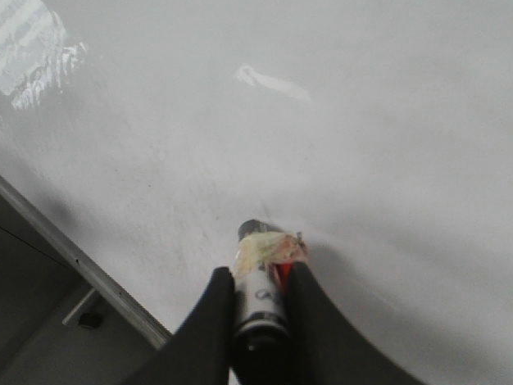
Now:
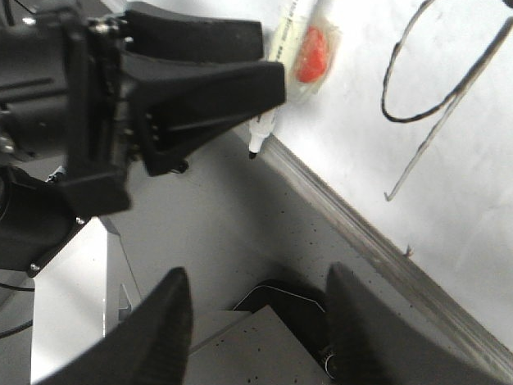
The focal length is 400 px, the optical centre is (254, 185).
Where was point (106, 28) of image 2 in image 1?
moved
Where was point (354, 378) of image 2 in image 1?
on the gripper
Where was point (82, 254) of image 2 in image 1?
out of view
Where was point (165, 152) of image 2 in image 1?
moved
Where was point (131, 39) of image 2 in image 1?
moved
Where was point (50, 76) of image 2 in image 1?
moved
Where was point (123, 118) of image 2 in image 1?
moved
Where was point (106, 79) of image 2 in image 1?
moved
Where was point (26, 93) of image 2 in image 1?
moved
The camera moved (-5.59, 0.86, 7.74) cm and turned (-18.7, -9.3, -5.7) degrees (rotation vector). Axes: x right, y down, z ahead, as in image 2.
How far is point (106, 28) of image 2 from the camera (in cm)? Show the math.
Match in image 1: it moved, so can't triangulate
Depth ≈ 18.1 cm
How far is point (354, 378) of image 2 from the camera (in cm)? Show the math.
Match in image 1: it moves with the camera, so can't triangulate
Depth ≈ 8.1 cm
